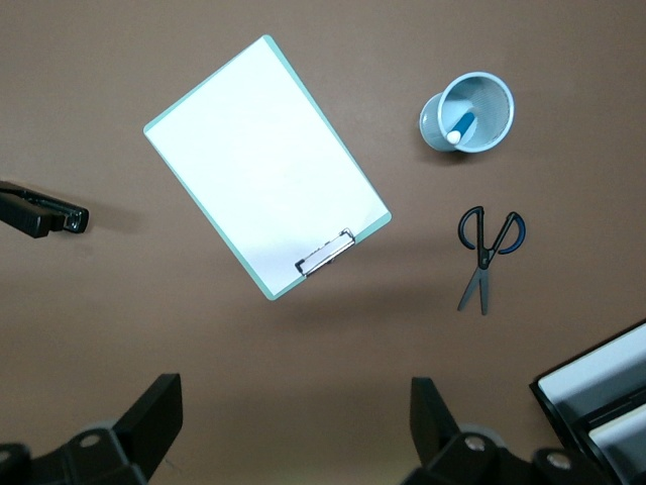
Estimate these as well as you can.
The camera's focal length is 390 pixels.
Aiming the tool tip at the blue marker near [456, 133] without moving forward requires 16.3 cm right and 15.2 cm up.
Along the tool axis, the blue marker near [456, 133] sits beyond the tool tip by 29.6 cm.
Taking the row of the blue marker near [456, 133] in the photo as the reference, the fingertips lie below it.
